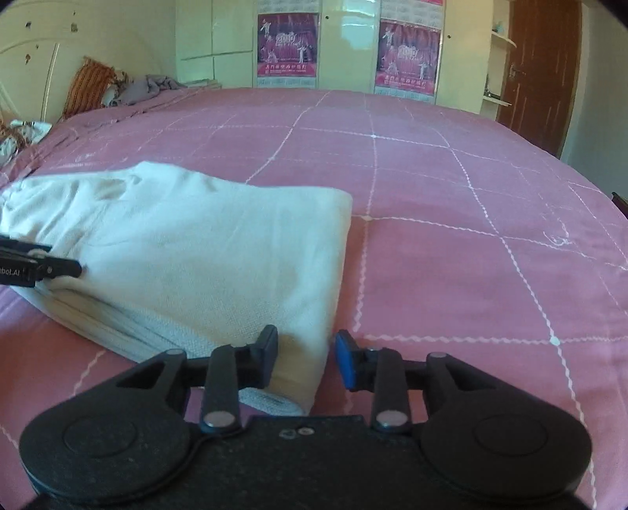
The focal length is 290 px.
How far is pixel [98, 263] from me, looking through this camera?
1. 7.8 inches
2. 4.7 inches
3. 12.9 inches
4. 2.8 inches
1
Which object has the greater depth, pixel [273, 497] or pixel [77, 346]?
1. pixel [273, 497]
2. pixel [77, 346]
2
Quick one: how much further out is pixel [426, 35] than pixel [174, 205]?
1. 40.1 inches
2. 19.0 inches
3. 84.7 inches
1
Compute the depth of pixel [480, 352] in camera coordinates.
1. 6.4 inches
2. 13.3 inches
1
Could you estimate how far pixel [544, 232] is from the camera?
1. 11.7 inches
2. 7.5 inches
1
